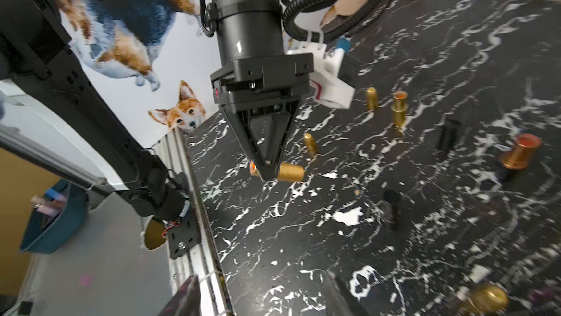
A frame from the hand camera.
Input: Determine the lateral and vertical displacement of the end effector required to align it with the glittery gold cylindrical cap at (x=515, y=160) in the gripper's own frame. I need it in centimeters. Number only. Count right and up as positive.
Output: (27.9, -2.0)
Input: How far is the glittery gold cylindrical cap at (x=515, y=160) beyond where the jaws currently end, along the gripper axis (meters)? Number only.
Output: 0.156
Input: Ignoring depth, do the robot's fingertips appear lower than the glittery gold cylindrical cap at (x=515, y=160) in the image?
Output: yes
